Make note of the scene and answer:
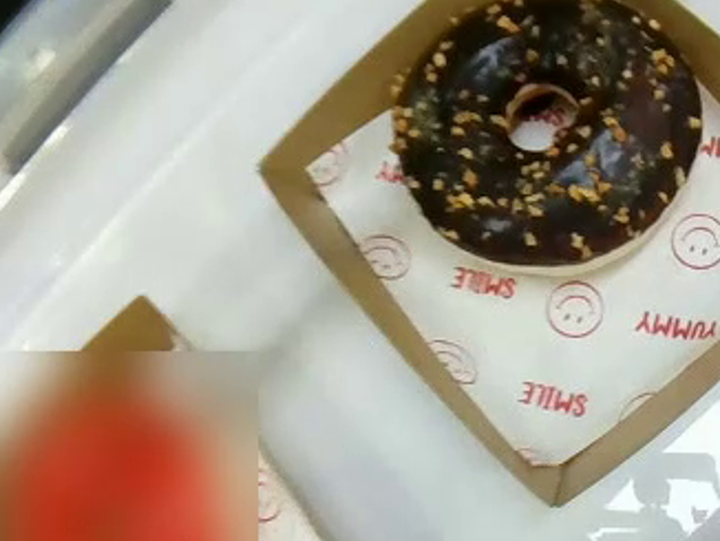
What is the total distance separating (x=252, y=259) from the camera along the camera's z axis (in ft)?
0.913

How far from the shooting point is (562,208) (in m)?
0.216

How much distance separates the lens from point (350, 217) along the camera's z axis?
270mm

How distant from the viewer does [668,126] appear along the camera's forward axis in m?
0.215

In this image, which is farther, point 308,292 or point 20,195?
point 20,195

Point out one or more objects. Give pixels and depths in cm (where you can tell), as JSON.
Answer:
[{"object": "chocolate donut", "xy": [544, 126], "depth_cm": 24.5}, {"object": "red donut", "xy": [115, 533]}]

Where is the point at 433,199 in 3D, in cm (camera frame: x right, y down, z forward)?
(2.2, -2.1, 23.6)

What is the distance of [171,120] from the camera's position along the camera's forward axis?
312 millimetres

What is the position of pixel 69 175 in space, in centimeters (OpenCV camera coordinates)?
(-12.2, -4.1, 32.2)

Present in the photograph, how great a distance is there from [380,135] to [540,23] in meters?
0.067

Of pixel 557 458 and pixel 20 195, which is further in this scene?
pixel 20 195

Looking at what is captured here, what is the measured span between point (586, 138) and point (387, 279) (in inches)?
3.15

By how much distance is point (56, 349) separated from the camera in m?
0.304

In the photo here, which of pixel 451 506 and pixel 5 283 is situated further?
pixel 5 283

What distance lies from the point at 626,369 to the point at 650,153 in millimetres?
66

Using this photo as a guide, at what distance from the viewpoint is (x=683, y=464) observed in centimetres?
21.8

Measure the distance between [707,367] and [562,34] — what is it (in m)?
0.111

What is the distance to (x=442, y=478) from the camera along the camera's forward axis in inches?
9.50
